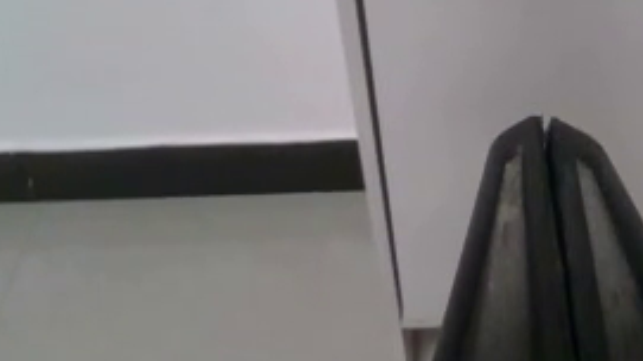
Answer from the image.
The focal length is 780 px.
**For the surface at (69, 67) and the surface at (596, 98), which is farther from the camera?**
surface at (69, 67)

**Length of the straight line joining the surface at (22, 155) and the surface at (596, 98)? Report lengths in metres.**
0.512

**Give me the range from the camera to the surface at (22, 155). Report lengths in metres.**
0.693

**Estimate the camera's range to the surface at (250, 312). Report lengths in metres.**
0.630

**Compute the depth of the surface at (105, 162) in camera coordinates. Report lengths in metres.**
0.686

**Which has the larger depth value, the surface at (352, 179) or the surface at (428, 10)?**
surface at (352, 179)

